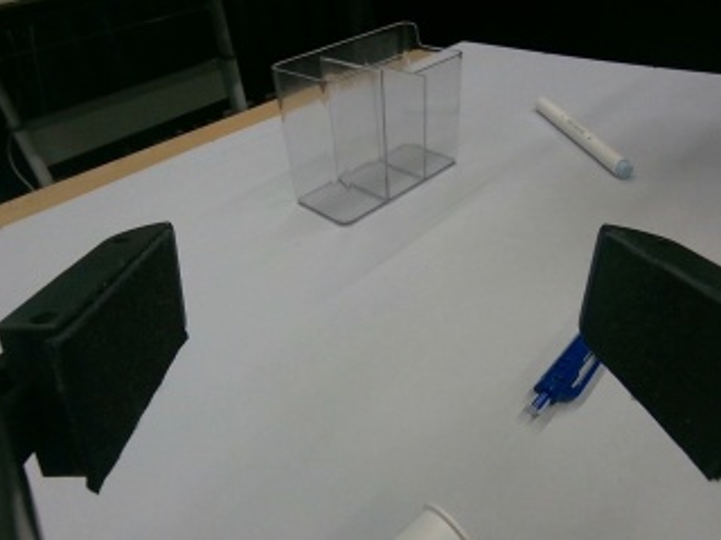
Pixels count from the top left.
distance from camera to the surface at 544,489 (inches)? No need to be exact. 7
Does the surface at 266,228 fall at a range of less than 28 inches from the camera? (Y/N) Y
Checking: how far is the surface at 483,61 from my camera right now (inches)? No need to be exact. 24
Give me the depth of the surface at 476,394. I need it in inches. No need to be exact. 9
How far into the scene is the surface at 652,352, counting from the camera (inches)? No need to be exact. 3
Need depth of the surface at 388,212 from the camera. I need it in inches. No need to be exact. 14
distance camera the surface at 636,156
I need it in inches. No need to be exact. 15
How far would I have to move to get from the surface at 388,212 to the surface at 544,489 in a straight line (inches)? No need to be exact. 8
